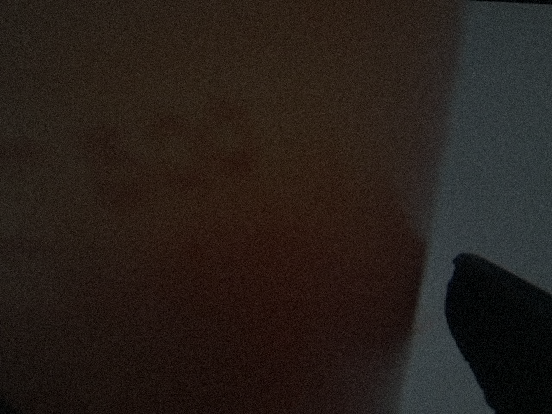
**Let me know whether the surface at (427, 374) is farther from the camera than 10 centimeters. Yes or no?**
yes

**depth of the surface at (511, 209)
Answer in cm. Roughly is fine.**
20 centimeters

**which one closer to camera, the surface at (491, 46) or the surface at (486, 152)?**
the surface at (486, 152)

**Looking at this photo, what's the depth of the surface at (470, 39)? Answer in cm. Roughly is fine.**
33 centimeters

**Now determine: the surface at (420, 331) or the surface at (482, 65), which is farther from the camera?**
the surface at (482, 65)

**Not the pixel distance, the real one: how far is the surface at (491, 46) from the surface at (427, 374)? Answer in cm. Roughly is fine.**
27 centimeters

